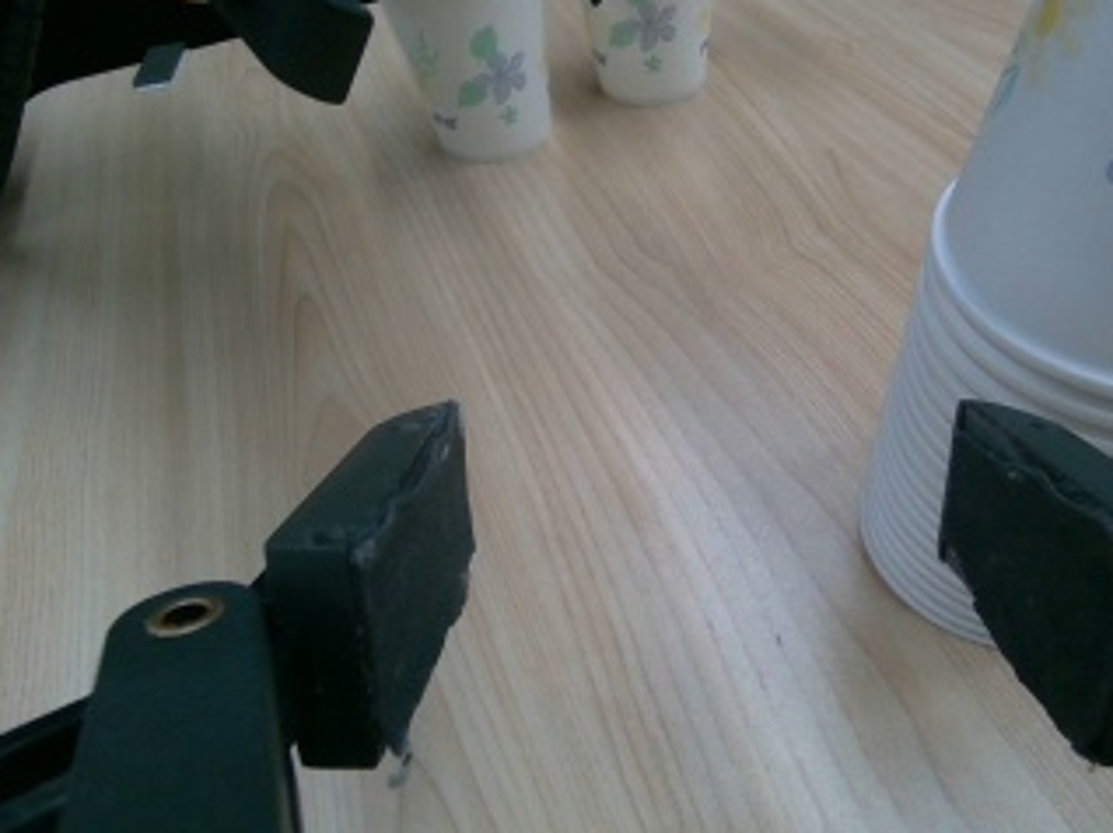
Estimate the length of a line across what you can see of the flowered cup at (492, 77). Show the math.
True size ≈ 5.4 cm
Opposite edges: (418, 77), (547, 77)
Size in pixels = 547 − 418 = 129 px
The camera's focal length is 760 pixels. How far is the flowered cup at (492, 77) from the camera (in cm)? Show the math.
Depth = focal length × true size / size in pixels = 760 × 5.4 / 129 = 31.8 cm
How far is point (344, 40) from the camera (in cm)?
12.8
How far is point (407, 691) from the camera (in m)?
0.08
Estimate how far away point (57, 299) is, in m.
0.31
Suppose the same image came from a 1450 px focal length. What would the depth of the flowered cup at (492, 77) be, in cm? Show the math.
Depth = focal length × true size / size in pixels = 1450 × 5.4 / 129 = 60.7 cm
